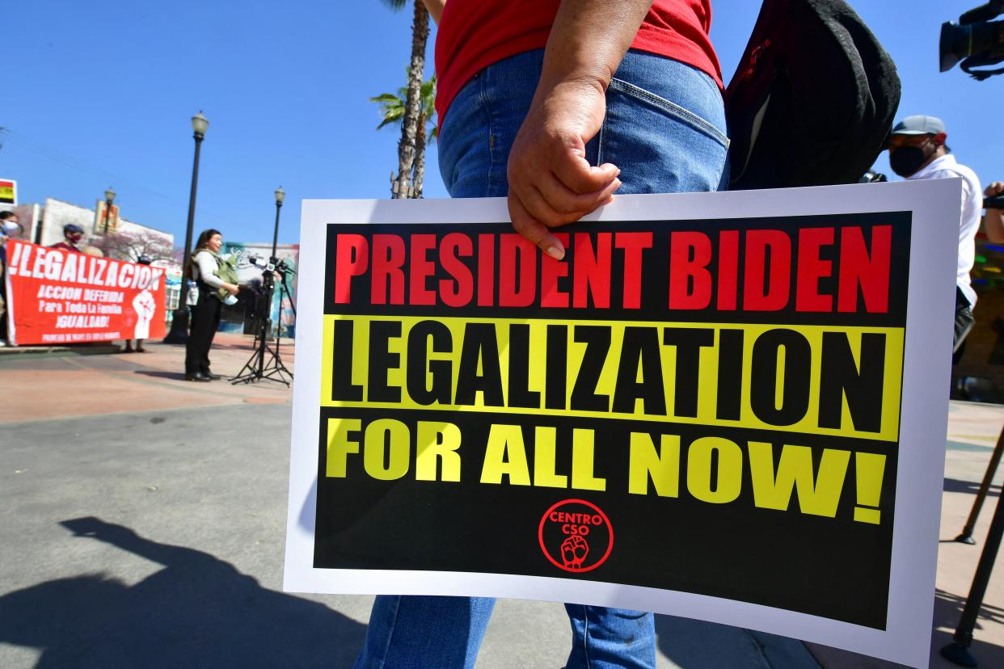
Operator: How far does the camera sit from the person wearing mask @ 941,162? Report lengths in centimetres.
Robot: roughly 300.8 centimetres
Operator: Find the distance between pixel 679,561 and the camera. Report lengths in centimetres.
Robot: roughly 171.3 centimetres
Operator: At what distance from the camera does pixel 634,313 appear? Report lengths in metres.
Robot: roughly 1.723 metres
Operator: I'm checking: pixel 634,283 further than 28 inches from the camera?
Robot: yes
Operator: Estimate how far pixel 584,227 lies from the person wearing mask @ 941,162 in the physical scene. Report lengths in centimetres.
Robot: roughly 230.9 centimetres
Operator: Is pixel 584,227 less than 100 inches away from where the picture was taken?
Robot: yes
